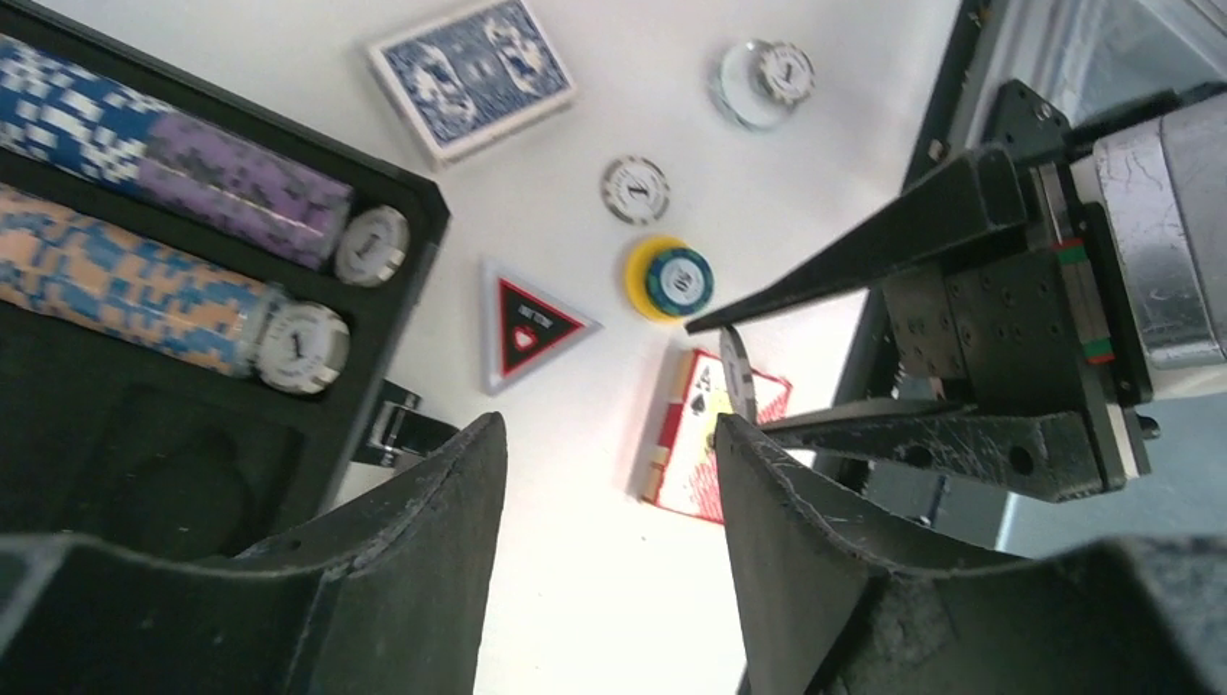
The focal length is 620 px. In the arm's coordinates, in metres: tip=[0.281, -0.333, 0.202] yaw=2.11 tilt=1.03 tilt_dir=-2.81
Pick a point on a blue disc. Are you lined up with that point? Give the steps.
Blue disc: at (679, 271)
Going straight down, the gripper lands at: (498, 421)
Error right in the image ≈ 0.099 m
Error up in the image ≈ 0.086 m
Image right, in the arm's axes = (cos(yaw), sin(yaw)) = (cos(2.11), sin(2.11)) = (-0.513, 0.858)
Image up, in the arm's axes = (-sin(yaw), cos(yaw)) = (-0.858, -0.513)
Move = error right × image right + error up × image up = 0.099 × (-0.513, 0.858) + 0.086 × (-0.858, -0.513) = (-0.125, 0.041) m
Goal = tip + move = (0.281, -0.333) + (-0.125, 0.041) = (0.156, -0.292) m
Length of the move = √((-0.125)² + 0.041²) = 0.132 m
Lined up (within 0.02 m)? 0.132 ≥ 0.02, so no
